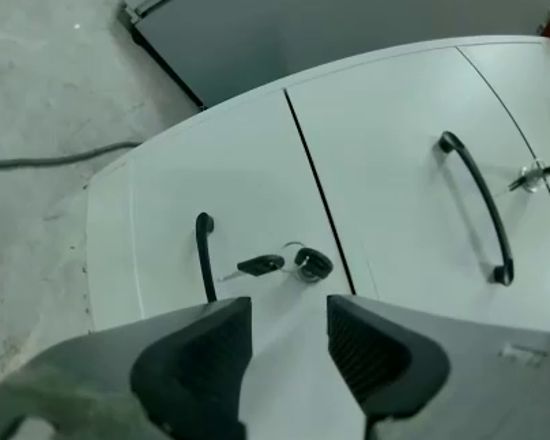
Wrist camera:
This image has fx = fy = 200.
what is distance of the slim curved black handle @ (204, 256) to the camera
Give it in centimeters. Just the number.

14.0

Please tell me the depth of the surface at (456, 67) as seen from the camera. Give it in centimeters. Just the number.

11.4

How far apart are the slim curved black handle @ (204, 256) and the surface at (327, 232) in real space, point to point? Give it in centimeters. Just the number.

8.4

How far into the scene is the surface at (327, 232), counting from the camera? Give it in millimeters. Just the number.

127

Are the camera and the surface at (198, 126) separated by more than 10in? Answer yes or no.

no

